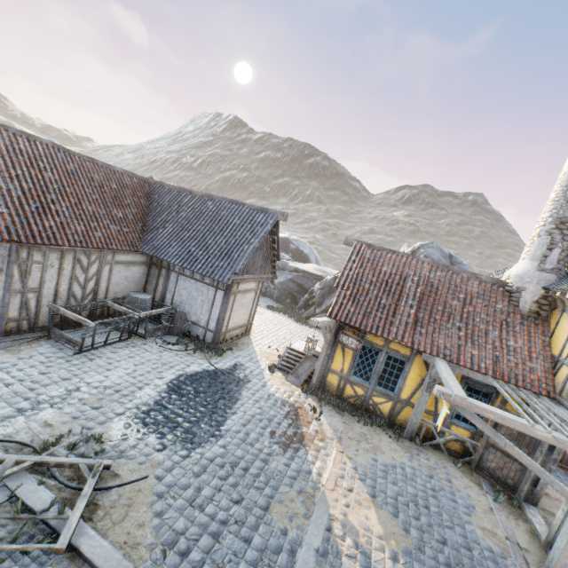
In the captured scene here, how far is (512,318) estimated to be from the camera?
9.32 metres

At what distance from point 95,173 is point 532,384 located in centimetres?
1666

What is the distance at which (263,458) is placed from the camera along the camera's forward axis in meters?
6.73

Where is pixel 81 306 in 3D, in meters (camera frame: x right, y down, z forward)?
(-6.98, 0.78, 9.78)

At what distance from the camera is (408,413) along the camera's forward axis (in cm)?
945

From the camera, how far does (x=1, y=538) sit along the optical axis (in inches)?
157

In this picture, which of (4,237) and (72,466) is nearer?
(72,466)

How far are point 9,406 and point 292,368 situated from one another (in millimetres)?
8256

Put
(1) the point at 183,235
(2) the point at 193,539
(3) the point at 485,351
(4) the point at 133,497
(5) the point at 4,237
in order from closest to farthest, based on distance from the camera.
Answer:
(2) the point at 193,539
(4) the point at 133,497
(5) the point at 4,237
(3) the point at 485,351
(1) the point at 183,235

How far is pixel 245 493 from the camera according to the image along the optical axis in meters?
5.70

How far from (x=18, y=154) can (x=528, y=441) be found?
17.3 meters

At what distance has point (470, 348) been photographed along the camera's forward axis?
8773 millimetres

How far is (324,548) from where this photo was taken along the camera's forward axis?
16.8 ft

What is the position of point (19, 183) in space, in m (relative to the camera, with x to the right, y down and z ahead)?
(-8.02, -3.06, 8.62)

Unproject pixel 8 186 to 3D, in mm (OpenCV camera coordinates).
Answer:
(-8013, -2826, 8258)

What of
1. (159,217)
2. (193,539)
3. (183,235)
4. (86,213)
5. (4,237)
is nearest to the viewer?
(193,539)

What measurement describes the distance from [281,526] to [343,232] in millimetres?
75368

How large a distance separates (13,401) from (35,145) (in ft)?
27.8

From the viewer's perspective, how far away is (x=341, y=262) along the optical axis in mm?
54438

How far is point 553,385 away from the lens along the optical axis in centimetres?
790

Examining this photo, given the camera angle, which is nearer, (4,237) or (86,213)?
(4,237)

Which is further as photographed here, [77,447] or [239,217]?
[239,217]

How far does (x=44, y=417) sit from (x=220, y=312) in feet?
20.2
